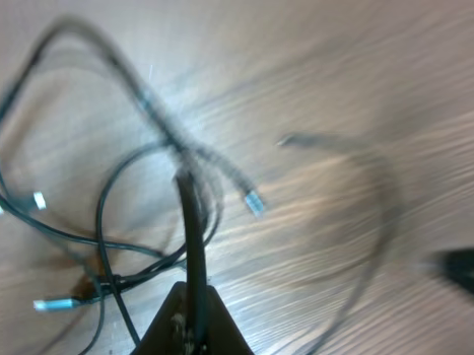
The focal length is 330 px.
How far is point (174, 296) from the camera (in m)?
0.082
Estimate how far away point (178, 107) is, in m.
0.304
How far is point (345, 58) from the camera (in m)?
0.339
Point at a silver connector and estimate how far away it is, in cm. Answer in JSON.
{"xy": [63, 303], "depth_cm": 29.0}
